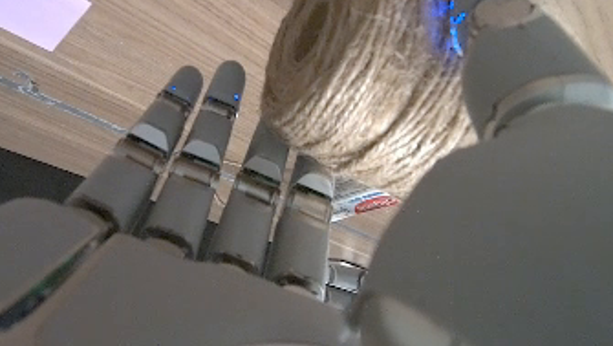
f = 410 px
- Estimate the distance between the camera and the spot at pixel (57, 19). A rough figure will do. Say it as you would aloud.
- twenty-three centimetres
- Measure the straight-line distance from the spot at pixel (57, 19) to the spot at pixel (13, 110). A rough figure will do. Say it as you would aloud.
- twenty-two centimetres
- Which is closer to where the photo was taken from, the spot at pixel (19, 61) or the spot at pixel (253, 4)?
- the spot at pixel (253, 4)
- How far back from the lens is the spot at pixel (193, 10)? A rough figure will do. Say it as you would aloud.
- twenty-one centimetres
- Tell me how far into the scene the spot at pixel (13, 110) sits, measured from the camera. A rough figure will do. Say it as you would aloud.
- thirty-nine centimetres
